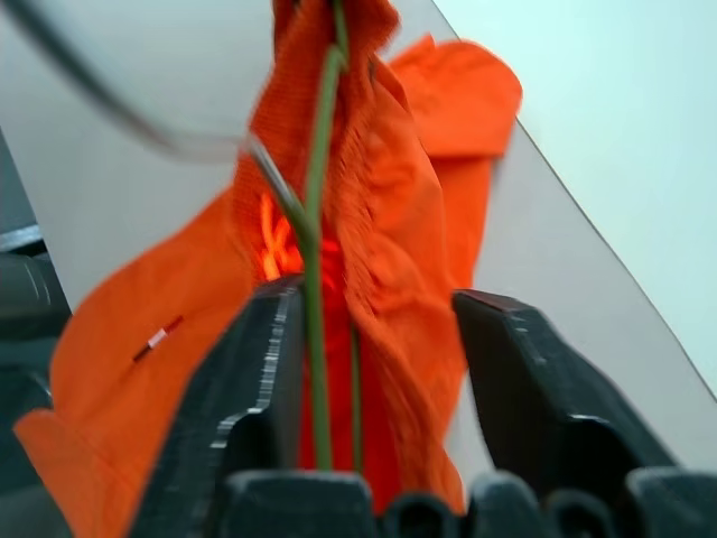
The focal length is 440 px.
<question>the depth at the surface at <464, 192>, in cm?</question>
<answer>29.6 centimetres.</answer>
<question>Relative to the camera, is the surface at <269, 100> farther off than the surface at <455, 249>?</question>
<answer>Nope.</answer>
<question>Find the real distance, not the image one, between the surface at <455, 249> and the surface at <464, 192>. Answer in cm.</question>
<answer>4.2 centimetres.</answer>
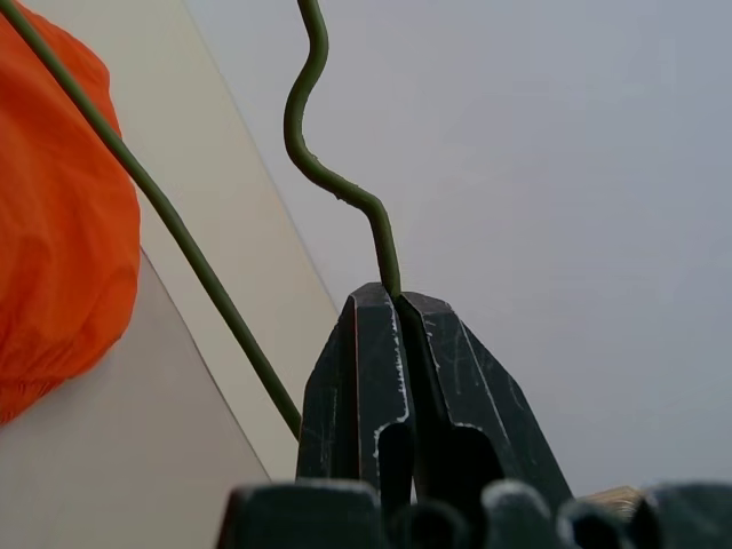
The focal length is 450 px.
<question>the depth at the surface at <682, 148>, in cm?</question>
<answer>52.8 centimetres.</answer>
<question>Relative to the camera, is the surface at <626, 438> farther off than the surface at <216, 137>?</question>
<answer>Yep.</answer>
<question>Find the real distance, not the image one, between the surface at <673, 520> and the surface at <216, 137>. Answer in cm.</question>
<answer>54.0 centimetres.</answer>
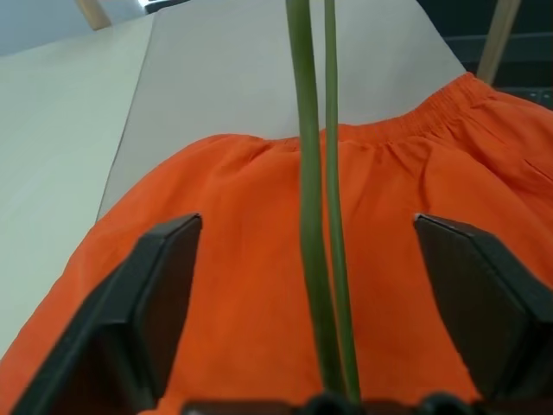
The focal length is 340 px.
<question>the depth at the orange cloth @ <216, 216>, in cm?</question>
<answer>21.1 centimetres.</answer>
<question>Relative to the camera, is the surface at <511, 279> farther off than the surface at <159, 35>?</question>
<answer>Nope.</answer>
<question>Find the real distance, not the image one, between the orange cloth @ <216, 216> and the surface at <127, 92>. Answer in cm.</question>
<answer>29.2 centimetres.</answer>
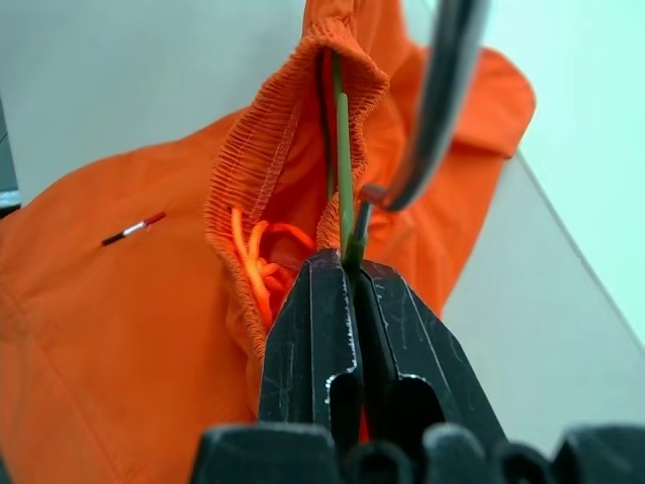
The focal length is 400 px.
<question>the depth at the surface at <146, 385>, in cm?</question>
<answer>20.9 centimetres.</answer>
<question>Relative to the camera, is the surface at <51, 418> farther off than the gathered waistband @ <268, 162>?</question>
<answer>Yep.</answer>
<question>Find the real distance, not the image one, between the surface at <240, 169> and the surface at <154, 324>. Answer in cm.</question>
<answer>12.7 centimetres.</answer>
